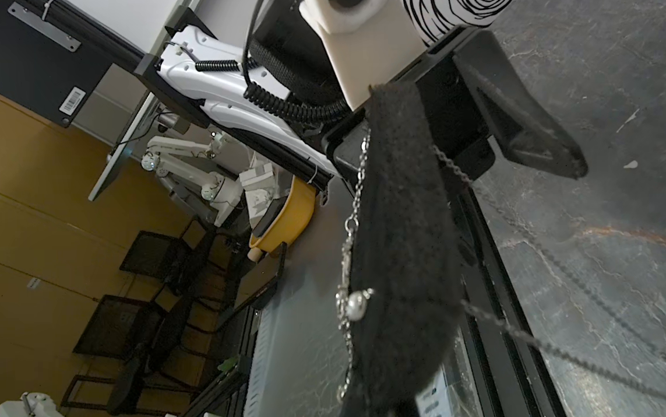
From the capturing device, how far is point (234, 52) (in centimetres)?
38.6

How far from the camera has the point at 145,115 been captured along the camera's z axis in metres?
0.916

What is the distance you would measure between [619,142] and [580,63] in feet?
0.396

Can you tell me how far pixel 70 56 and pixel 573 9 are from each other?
2.875ft

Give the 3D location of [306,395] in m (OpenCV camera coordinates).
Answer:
(-0.031, 0.228, 0.552)

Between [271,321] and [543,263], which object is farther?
[271,321]

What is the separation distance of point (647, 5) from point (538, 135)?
13.61 inches

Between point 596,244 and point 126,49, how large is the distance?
2.414 feet

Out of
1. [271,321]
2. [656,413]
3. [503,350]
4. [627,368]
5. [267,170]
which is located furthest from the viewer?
[267,170]

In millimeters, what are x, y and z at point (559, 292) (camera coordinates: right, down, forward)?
(185, 63, 305)

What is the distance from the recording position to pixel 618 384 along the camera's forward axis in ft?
0.810

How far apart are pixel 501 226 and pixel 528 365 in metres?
0.128

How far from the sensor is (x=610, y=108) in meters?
0.330

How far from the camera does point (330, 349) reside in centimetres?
55.0

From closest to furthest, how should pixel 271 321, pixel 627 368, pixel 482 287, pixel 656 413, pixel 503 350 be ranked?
pixel 656 413 < pixel 627 368 < pixel 503 350 < pixel 482 287 < pixel 271 321

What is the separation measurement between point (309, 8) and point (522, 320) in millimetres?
290

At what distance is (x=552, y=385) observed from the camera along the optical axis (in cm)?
28.3

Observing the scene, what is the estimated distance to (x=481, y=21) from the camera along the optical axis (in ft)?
2.096

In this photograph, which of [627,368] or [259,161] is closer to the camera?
[627,368]

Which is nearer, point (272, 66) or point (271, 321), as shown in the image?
point (272, 66)

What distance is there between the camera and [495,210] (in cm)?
40.1

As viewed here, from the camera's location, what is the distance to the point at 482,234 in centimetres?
40.3

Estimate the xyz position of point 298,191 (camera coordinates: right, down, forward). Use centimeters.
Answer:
(-6.4, -3.6, 79.9)
